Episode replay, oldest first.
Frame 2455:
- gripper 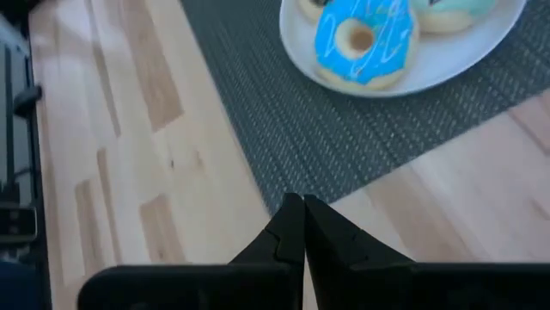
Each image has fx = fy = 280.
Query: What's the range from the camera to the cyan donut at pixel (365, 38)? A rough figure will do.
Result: 0.22 meters
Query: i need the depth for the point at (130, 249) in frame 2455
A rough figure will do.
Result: 0.29 meters
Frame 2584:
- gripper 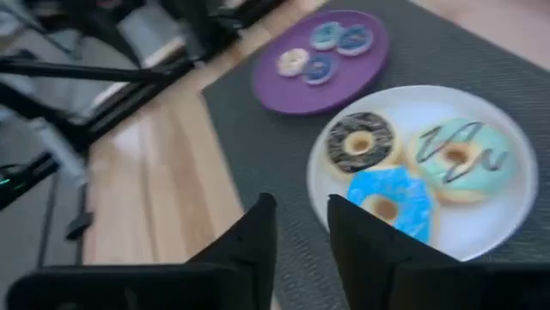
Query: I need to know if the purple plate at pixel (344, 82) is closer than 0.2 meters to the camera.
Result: nope
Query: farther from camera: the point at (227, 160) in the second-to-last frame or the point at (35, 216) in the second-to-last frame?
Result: the point at (35, 216) in the second-to-last frame
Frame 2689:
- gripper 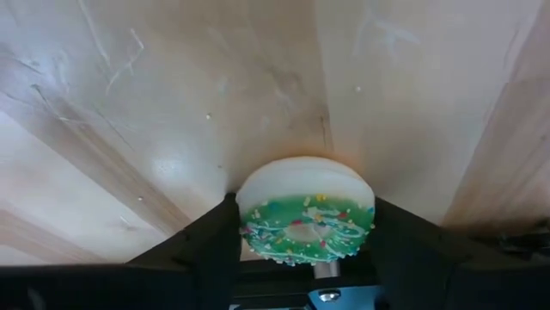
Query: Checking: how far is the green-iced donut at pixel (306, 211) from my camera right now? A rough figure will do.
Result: 0.09 meters
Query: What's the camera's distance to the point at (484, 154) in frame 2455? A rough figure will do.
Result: 0.20 meters
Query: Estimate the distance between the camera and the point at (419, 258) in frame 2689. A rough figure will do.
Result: 0.07 meters
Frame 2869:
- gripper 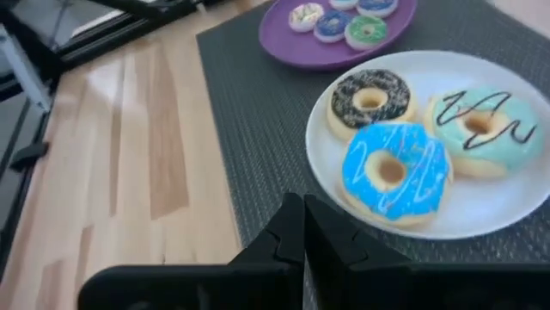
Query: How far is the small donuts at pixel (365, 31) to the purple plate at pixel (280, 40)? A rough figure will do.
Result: 0.12 meters
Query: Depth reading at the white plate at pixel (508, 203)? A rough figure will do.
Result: 0.19 meters
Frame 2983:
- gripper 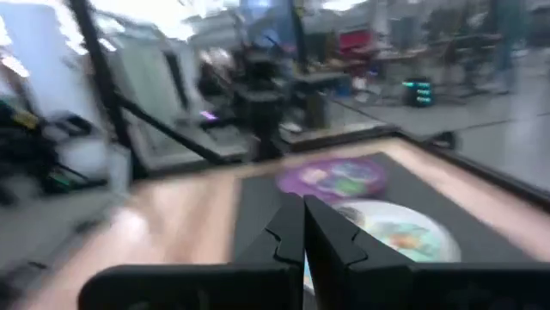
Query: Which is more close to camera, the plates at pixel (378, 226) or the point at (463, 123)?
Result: the plates at pixel (378, 226)
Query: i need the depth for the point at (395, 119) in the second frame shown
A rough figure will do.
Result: 0.32 meters
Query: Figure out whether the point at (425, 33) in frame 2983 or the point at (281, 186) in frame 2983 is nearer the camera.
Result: the point at (281, 186) in frame 2983
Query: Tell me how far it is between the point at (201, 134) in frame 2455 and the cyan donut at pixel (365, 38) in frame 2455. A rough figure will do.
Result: 0.18 meters
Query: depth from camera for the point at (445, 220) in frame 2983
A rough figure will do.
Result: 0.39 meters
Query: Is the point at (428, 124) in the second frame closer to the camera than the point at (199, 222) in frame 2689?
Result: nope
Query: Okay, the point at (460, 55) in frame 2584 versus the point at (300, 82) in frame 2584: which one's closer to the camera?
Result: the point at (460, 55) in frame 2584
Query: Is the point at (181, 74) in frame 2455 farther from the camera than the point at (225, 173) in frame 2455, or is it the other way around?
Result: the point at (181, 74) in frame 2455
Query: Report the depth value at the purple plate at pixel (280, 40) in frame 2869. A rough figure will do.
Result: 0.38 meters
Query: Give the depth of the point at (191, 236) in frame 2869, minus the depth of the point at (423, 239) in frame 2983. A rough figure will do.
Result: -0.05 meters
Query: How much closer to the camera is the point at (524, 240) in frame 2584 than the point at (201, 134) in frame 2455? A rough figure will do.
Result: 0.07 meters
